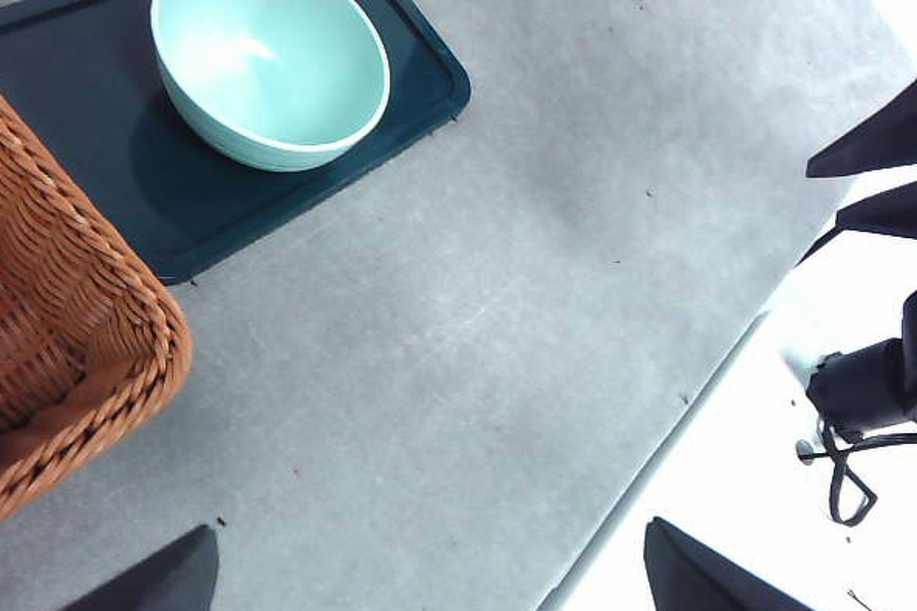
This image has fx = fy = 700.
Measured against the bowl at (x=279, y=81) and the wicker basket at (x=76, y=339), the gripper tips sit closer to the wicker basket.
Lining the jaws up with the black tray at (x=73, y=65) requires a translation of 19 cm left and 9 cm up.
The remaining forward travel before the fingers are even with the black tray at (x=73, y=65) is 29 cm.
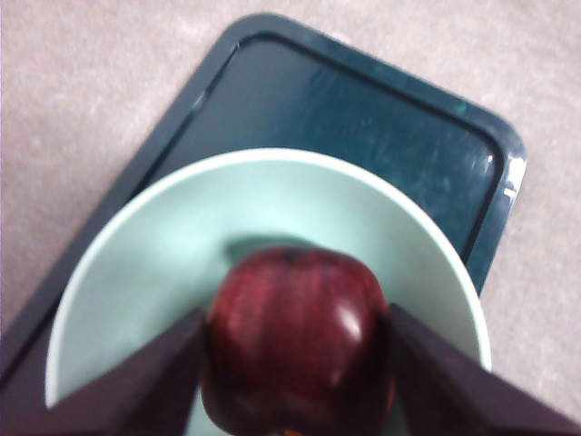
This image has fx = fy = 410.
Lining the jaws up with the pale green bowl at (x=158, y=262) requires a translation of 5 cm left and 0 cm up.
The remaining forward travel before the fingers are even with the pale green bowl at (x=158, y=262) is 3 cm.
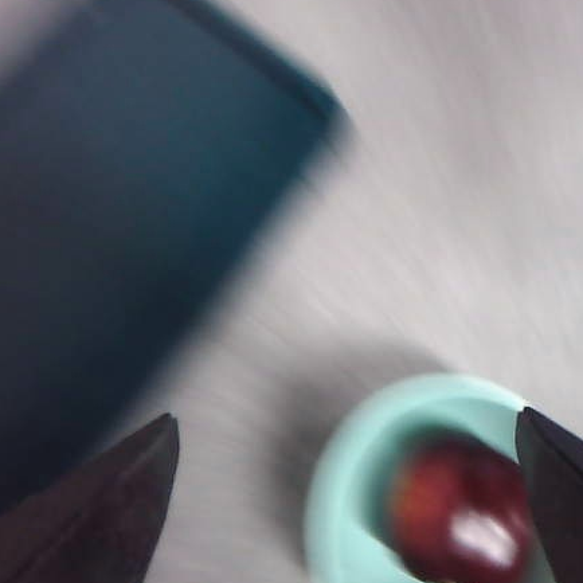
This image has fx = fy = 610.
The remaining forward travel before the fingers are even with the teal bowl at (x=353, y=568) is 11 cm.
